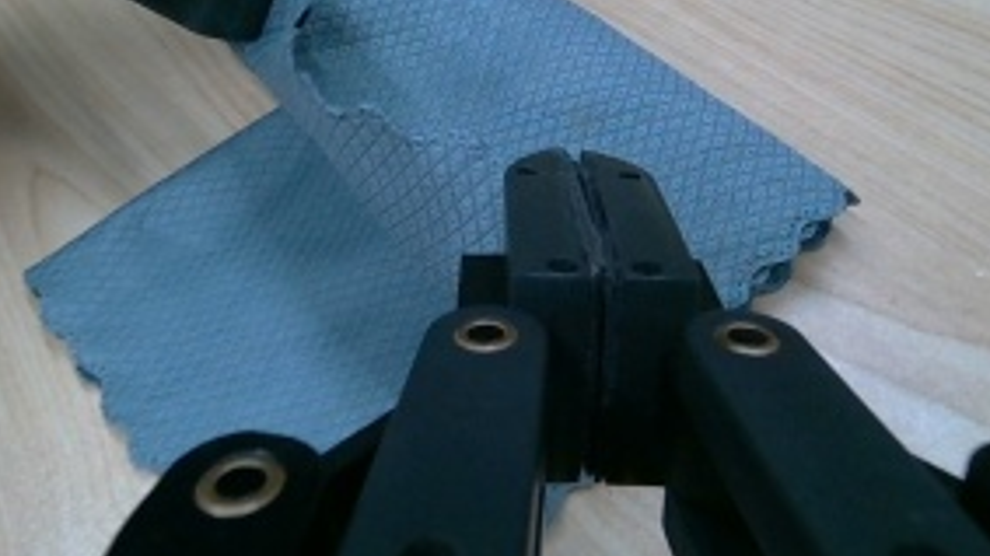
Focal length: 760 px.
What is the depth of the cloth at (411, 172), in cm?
17.0
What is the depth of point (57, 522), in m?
0.142
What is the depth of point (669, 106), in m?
0.156
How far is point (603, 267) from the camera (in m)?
0.076
